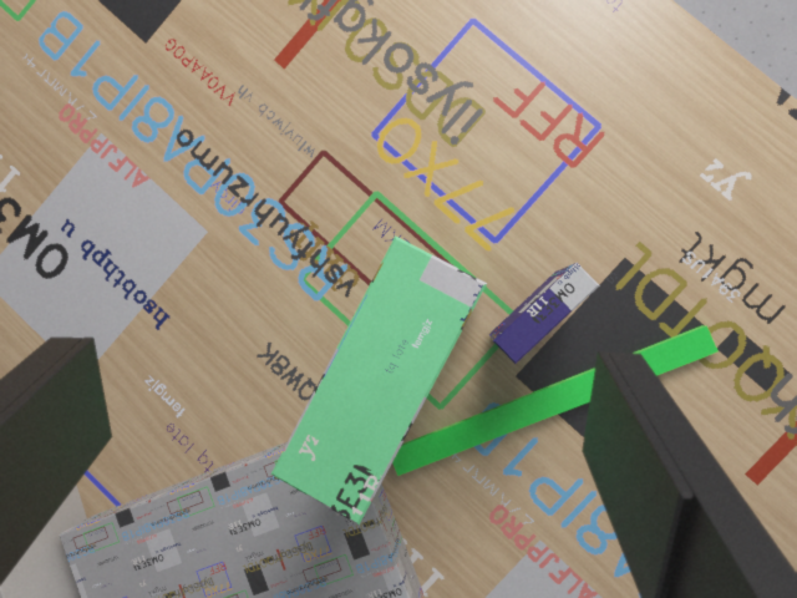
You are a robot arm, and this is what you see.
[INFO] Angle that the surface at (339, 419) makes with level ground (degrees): 0
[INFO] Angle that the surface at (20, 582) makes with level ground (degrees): 90
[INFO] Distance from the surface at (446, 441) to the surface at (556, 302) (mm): 115
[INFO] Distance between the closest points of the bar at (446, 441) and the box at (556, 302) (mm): 26
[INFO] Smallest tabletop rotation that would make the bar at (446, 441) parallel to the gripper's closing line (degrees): 24
